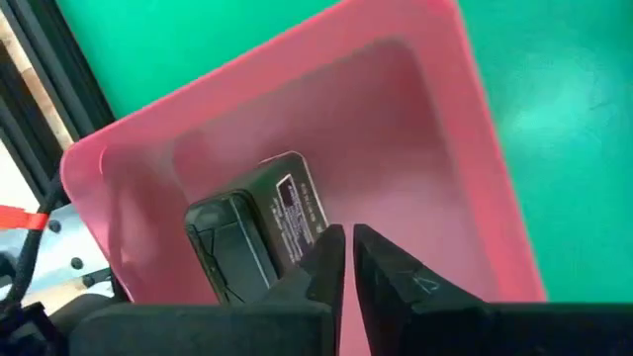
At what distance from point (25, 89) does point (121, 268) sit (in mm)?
141

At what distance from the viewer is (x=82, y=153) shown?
0.499ft

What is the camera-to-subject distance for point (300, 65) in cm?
18.0

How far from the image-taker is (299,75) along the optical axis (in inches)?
7.17

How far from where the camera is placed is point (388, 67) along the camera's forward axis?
17.3 centimetres

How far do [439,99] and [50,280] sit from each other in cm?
29.1

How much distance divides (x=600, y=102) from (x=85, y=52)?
0.298 metres

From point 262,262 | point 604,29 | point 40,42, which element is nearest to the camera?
point 262,262

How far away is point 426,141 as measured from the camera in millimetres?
179

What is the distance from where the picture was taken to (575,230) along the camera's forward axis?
180mm

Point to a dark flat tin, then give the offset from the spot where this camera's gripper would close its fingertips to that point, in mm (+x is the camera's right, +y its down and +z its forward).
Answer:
(259, 222), offset (-33, -3, 11)

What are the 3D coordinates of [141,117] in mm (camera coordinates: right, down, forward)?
(-80, -29, 143)

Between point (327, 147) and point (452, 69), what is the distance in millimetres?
79

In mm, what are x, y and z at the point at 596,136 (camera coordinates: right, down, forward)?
(145, -23, 166)

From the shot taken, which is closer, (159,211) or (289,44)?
(289,44)

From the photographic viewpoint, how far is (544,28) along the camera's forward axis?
157 mm

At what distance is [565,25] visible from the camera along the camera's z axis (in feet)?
0.509

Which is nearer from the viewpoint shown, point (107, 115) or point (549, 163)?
point (549, 163)
